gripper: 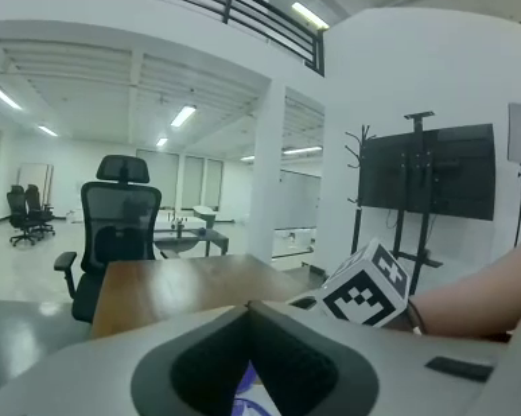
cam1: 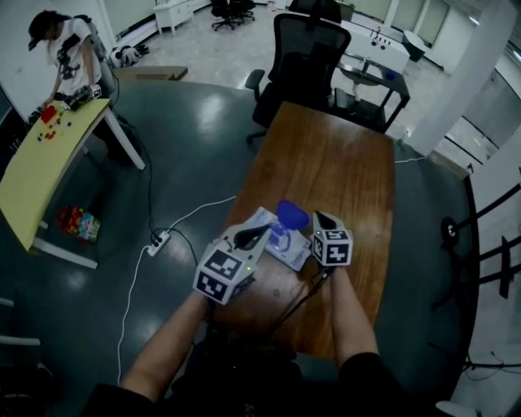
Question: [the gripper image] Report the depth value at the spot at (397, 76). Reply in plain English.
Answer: The depth of the spot at (397, 76) is 1.75m.

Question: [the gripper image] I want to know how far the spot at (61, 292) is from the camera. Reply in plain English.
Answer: The spot at (61, 292) lies at roughly 1.45m from the camera.

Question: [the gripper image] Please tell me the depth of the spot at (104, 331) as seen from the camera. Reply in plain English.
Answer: The spot at (104, 331) lies at roughly 0.29m from the camera.

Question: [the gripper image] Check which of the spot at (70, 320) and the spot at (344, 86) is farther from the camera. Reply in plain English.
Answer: Checking the spot at (70, 320) against the spot at (344, 86), the farther from the camera turns out to be the spot at (344, 86).

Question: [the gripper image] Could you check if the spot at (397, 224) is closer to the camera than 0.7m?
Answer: no

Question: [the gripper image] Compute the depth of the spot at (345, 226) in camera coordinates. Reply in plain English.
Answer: Relative to the camera, the spot at (345, 226) sits at a depth of 2.31m.

